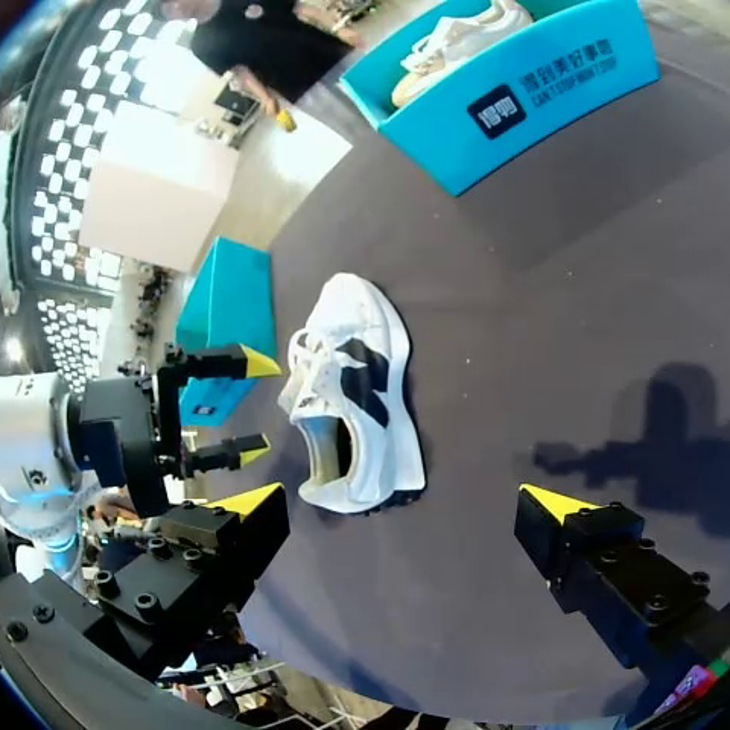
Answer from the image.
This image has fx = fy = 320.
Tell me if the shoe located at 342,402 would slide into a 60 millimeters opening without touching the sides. No.
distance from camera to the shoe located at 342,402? Approximately 293 millimeters.
